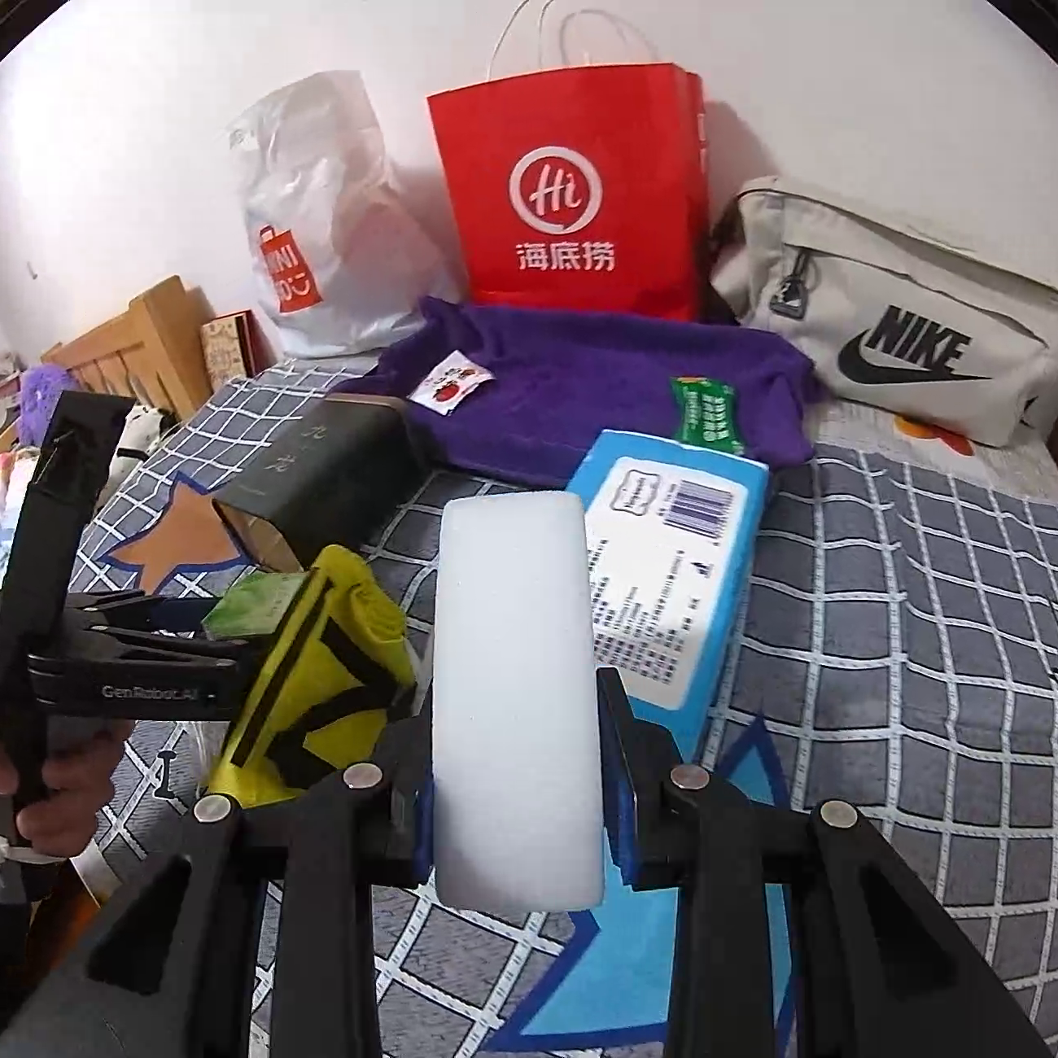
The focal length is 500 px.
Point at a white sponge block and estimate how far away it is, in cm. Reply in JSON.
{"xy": [518, 758], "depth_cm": 8.5}
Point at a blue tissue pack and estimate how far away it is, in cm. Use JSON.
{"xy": [671, 516], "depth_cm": 20.4}
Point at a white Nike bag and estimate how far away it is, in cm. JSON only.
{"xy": [911, 325], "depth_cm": 27.5}
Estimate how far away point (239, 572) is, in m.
0.30
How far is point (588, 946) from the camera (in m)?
0.14
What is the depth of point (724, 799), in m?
0.07
